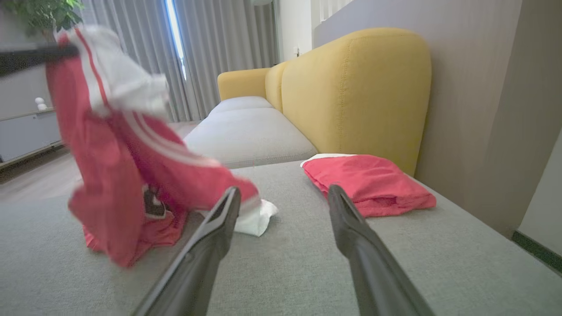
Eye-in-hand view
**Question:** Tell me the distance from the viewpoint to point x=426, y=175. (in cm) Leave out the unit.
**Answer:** 72

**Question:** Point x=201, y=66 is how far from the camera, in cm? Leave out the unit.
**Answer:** 336

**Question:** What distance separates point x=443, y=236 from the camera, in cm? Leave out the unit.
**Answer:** 27

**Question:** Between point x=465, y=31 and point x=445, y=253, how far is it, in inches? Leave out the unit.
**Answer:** 24

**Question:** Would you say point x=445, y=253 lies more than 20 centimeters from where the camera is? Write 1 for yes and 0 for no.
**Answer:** 1

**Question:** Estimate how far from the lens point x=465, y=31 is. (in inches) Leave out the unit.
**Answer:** 21

